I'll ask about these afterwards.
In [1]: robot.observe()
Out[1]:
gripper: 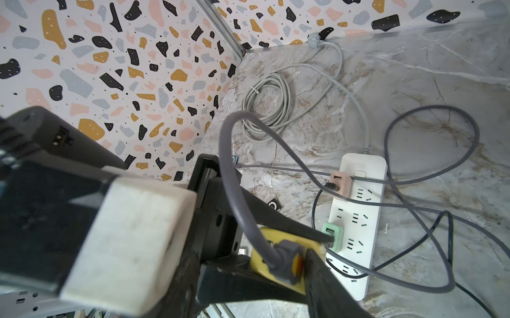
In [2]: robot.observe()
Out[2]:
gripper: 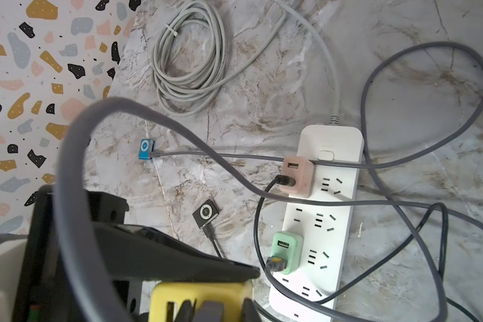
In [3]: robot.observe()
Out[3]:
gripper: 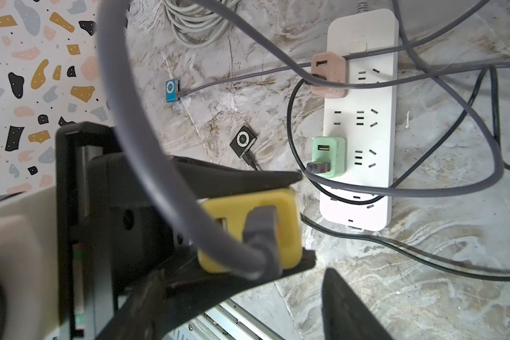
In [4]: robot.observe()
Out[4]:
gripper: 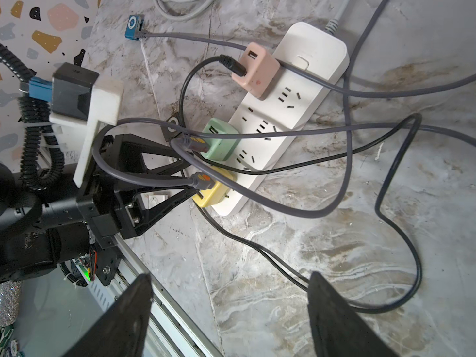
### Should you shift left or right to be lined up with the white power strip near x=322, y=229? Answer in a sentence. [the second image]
I'd say right.

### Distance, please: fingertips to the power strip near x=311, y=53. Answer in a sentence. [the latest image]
That's about 9.0 inches.

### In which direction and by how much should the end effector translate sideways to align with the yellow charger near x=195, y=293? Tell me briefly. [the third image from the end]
Looks like 0.4 inches to the left.

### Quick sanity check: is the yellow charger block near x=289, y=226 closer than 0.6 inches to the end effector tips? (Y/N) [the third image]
N

